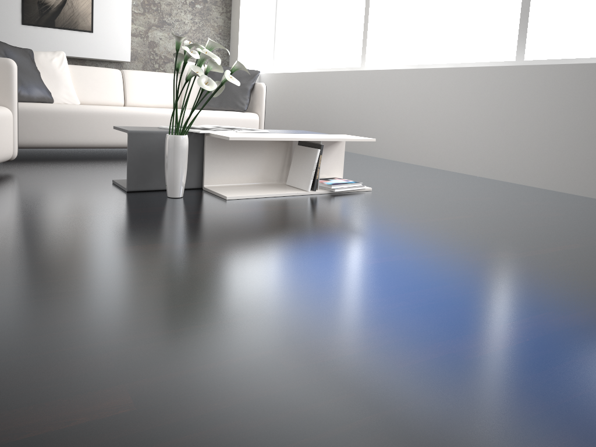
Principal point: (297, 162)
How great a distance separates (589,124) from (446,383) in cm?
296

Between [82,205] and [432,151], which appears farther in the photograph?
[432,151]

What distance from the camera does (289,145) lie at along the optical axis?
306 cm

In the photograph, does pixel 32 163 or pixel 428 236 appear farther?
pixel 32 163

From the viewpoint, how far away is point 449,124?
4.35 m

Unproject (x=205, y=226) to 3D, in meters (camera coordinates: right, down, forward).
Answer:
(-0.36, 0.25, 2.01)

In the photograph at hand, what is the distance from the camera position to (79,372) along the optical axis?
0.93 m

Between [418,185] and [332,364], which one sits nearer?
[332,364]

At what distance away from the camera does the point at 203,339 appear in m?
1.08

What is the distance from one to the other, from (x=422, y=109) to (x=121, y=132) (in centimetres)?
258

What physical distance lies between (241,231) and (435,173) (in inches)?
101

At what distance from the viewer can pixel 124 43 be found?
6.26 meters

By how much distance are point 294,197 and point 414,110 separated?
7.64ft

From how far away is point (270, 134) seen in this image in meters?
2.87

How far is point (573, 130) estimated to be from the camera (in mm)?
3439

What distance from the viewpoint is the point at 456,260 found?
1.76m

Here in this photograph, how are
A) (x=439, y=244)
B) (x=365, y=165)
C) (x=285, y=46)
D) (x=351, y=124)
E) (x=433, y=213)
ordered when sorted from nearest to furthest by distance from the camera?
(x=439, y=244) < (x=433, y=213) < (x=365, y=165) < (x=351, y=124) < (x=285, y=46)

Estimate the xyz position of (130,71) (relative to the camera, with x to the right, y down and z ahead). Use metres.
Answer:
(-1.53, -0.83, 4.67)

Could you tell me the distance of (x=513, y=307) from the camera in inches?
53.6

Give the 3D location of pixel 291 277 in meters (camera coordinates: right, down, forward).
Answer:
(-0.02, 0.34, 1.49)

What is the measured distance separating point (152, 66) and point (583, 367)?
21.2 feet

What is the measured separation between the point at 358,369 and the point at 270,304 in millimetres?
349

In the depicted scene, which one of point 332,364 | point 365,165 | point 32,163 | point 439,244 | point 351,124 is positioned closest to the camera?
point 332,364
